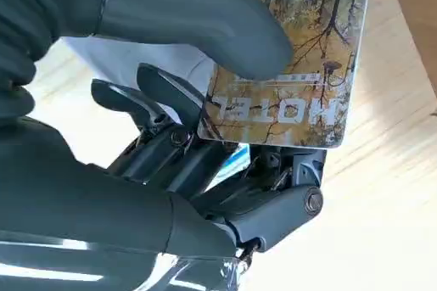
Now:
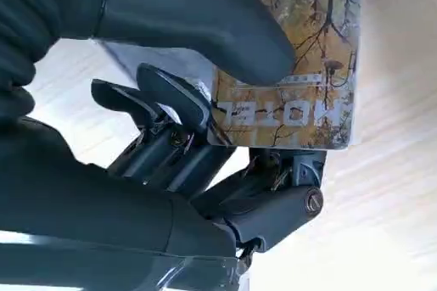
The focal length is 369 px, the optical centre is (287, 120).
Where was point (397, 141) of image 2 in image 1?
[385, 160]
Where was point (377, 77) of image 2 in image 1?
[365, 102]
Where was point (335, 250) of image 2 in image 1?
[334, 280]
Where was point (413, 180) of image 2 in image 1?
[401, 197]
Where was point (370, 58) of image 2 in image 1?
[359, 85]
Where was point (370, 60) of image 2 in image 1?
[359, 87]
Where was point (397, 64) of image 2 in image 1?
[381, 89]
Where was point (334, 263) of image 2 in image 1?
out of view
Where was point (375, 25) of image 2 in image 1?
[361, 56]
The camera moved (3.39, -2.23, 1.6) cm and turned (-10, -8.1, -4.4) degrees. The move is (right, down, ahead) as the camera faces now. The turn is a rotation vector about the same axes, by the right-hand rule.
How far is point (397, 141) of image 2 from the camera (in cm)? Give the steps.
In image 1: (385, 160)
Lens distortion: small
With the camera's turn undone = (385, 160) rotated by (10, 8.1, 4.4) degrees = (442, 106)
Parallax in x = 442 - 397 = 45 px
Pixels from centre = 442 - 287 = 155 px
Depth = (focal length × move right - pixels from centre × move ahead) / parallax = (369 × 3.39 - 155 × 1.6) / 45 = (1250.91 - 248) / 45 = 1002.91 / 45 = 22.3 cm
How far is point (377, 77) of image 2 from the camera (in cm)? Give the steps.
In image 1: (365, 102)
Lens distortion: small
With the camera's turn undone = (365, 102) rotated by (10, 8.1, 4.4) degrees = (428, 43)
Parallax in x = 428 - 377 = 51 px
Pixels from centre = 428 - 287 = 141 px
Depth = (focal length × move right - pixels from centre × move ahead) / parallax = (369 × 3.39 - 141 × 1.6) / 51 = (1250.91 - 225.6) / 51 = 1025.31 / 51 = 20.1 cm
